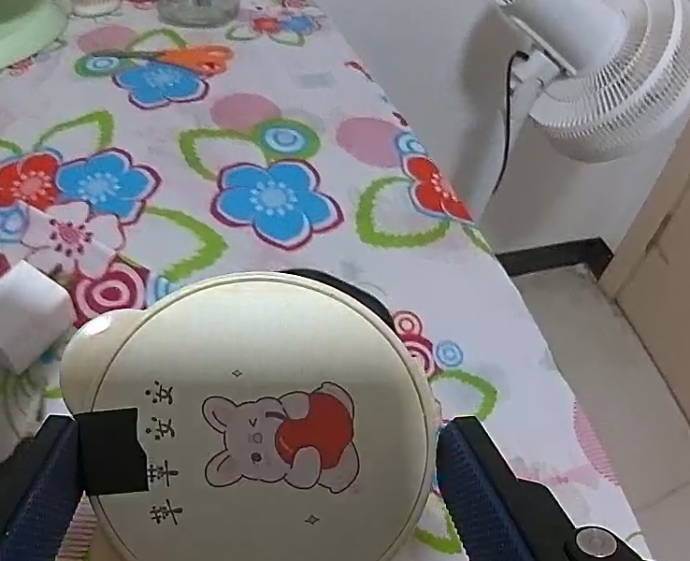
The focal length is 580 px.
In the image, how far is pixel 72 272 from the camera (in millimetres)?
293

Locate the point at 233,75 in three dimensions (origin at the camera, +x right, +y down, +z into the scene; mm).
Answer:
(-89, -171, 450)

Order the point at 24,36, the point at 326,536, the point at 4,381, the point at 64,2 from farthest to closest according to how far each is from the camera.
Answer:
the point at 64,2, the point at 24,36, the point at 4,381, the point at 326,536

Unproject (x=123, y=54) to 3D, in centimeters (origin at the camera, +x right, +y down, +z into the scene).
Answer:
(-19.2, -20.3, 45.7)

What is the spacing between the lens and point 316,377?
11.8 cm

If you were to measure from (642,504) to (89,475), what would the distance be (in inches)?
48.55

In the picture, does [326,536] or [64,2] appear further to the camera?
[64,2]

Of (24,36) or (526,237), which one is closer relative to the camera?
(24,36)

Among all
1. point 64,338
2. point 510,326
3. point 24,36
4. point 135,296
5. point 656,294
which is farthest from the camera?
point 656,294

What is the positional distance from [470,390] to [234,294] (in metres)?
0.194

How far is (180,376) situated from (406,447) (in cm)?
4.8

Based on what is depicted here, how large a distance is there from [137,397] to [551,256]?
53.92 inches

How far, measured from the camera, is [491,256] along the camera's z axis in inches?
13.93

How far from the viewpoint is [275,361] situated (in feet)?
0.387

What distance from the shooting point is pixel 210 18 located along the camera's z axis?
0.498m

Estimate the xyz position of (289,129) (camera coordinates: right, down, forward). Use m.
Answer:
(-0.039, -0.110, 0.409)

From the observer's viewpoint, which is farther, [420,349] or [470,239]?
[470,239]

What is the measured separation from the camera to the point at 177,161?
1.203 feet

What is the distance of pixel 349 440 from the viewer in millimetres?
113

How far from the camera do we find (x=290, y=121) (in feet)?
1.362

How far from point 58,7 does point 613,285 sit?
4.396 feet

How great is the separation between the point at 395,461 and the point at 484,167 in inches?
37.72

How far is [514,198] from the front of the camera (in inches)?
45.25
